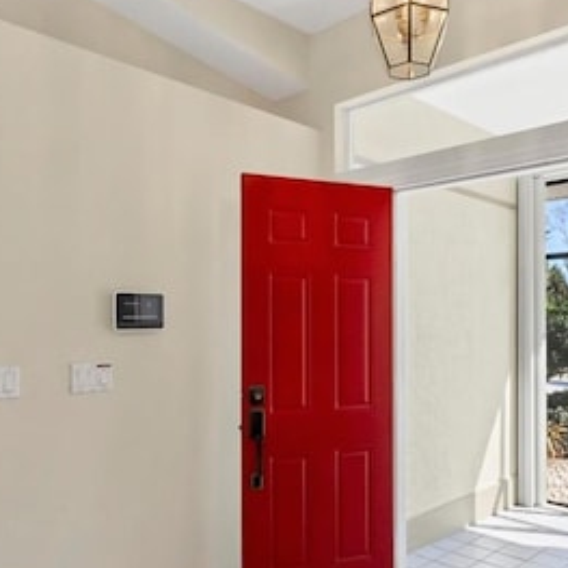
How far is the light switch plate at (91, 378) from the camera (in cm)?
271.7
